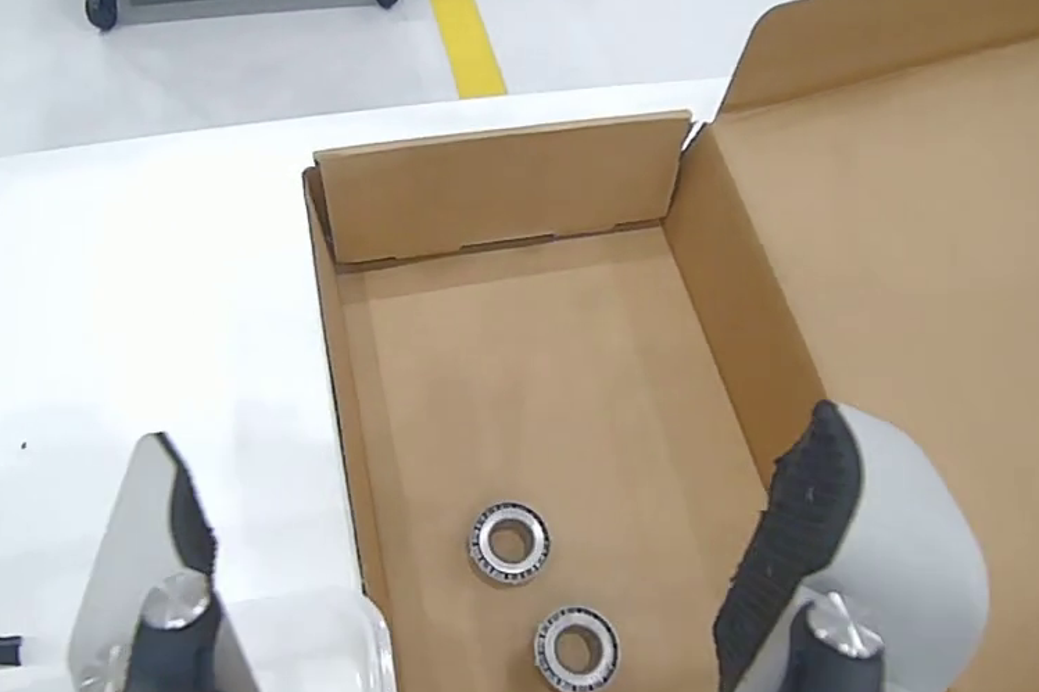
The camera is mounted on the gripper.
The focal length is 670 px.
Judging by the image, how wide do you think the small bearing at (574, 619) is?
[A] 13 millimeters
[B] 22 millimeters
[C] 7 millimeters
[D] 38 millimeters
[D] 38 millimeters

